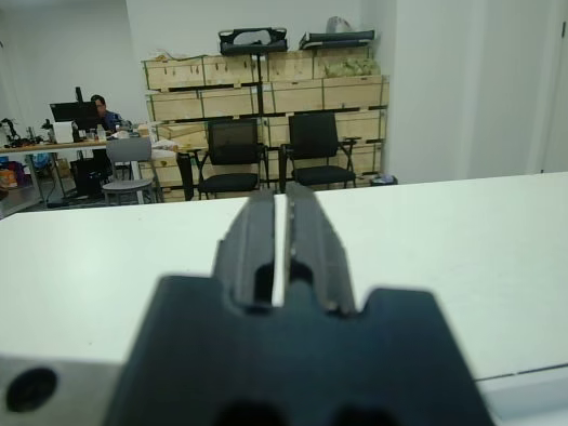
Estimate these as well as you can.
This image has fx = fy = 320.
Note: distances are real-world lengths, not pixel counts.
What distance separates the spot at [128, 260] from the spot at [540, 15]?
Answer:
2.72 m
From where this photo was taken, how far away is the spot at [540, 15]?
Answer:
2.01 m
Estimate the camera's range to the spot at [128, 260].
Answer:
0.42 m
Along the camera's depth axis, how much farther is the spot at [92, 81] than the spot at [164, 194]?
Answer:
1.36 m
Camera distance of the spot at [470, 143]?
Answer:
2.33 m
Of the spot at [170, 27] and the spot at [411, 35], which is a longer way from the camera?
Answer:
The spot at [170, 27]
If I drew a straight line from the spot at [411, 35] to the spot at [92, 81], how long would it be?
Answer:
3.70 m
